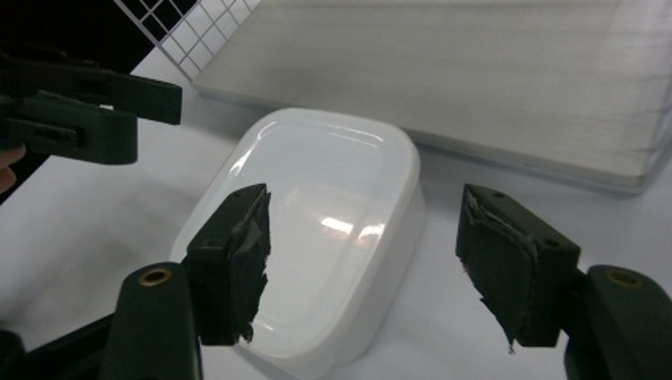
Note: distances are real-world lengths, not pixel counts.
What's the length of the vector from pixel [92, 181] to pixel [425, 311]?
36.7 cm
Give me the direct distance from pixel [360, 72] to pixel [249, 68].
12.6 cm
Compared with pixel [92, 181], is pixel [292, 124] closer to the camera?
yep
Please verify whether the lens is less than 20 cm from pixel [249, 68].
nope
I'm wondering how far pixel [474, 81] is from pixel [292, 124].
12.5 cm
